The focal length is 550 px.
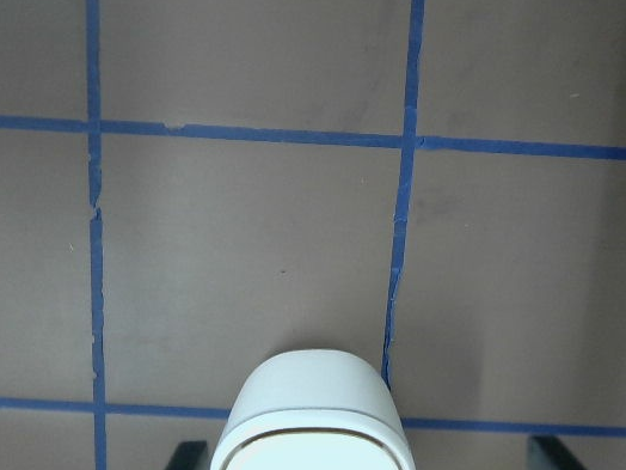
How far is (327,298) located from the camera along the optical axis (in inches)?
17.79

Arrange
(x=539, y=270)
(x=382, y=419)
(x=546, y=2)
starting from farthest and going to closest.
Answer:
(x=539, y=270) > (x=546, y=2) > (x=382, y=419)

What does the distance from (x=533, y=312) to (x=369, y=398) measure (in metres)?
0.169

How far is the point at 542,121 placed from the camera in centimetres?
42.1

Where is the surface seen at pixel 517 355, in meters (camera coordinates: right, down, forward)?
(0.172, 0.101, 0.457)

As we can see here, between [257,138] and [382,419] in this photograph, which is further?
[257,138]

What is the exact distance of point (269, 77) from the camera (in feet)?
1.378

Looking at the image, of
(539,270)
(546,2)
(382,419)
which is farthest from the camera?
(539,270)

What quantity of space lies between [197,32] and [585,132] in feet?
0.997

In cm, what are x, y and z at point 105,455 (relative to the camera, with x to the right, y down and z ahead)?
(-18.1, 19.3, 48.3)

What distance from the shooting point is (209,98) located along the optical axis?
0.424 m

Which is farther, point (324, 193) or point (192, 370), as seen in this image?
point (192, 370)

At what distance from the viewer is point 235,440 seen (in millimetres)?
340

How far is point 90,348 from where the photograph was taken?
18.32 inches

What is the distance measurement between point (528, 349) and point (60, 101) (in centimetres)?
42.3

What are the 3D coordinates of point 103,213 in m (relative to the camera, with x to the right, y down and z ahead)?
(-0.166, -0.017, 0.443)

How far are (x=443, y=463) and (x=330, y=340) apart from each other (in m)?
0.152

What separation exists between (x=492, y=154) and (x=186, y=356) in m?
0.298

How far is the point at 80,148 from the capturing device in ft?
1.422

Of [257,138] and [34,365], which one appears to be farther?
[34,365]

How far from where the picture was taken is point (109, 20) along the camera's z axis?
41.5 centimetres

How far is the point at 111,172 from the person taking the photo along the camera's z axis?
43.6 centimetres

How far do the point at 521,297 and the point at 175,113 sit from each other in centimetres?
31.2
